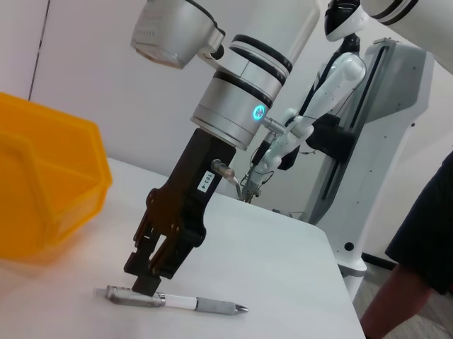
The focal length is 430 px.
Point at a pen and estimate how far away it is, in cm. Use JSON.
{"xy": [120, 296], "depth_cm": 38.8}
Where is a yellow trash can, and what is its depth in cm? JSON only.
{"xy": [55, 178], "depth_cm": 48.5}
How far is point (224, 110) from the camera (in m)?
0.339
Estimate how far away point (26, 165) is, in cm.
35.6
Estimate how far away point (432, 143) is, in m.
2.641
